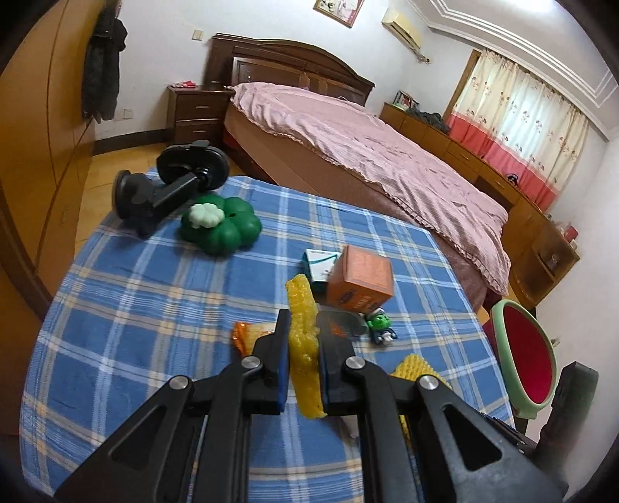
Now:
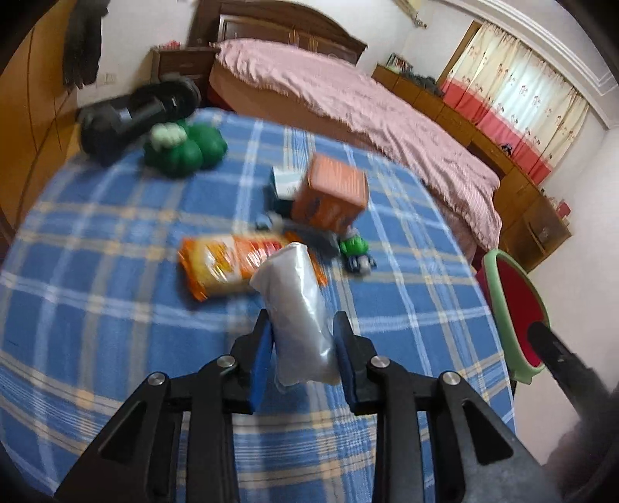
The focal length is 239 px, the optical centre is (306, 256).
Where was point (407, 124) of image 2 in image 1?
[418, 168]
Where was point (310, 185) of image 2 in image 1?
[345, 278]
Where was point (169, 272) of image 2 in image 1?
[223, 353]
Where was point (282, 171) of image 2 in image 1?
[312, 249]
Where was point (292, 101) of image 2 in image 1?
[307, 149]
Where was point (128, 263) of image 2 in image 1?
[183, 343]
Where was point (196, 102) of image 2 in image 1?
[227, 174]
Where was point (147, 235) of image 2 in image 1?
[198, 317]
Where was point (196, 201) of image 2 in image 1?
[239, 283]
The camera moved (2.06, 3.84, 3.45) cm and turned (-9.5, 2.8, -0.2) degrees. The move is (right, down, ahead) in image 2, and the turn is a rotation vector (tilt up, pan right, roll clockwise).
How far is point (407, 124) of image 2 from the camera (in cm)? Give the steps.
Match in image 1: (418, 168)
Lens distortion: too large to triangulate
Estimated depth ≈ 111.0 cm
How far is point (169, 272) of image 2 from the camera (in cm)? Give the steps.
Match in image 1: (223, 353)
Lens distortion: too large to triangulate
Estimated depth ≈ 14.9 cm
